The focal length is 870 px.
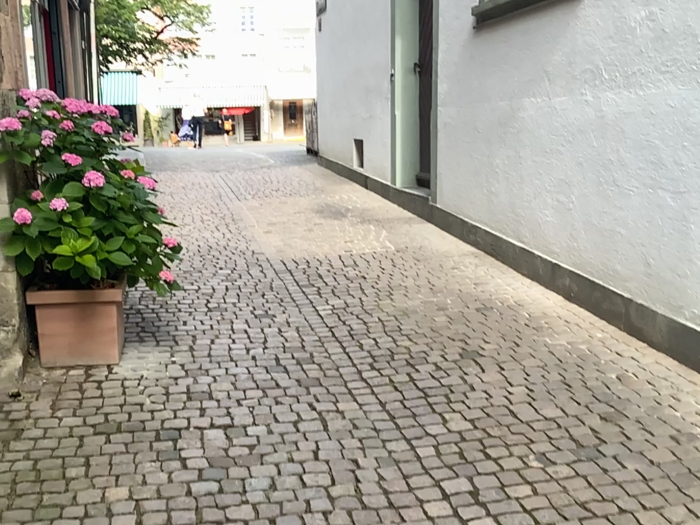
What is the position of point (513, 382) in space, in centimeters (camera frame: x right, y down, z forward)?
(75, 55, 403)

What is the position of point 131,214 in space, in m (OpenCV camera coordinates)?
(-1.06, -0.23, 4.19)

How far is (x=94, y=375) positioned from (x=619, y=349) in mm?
2603

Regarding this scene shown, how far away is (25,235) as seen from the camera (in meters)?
3.91

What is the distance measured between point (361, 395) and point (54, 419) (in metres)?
1.33

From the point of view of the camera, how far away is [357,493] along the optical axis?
302cm

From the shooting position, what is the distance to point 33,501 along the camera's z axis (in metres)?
2.88

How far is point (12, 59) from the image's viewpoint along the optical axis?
3.99 metres

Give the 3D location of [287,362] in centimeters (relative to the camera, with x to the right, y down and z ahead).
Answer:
(-31, 50, 434)

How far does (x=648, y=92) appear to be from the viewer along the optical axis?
4.42m

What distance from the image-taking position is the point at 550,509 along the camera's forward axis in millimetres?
2889

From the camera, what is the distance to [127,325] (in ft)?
16.0

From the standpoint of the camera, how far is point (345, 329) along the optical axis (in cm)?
488

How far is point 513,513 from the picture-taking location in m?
2.87

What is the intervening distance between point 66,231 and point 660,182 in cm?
284
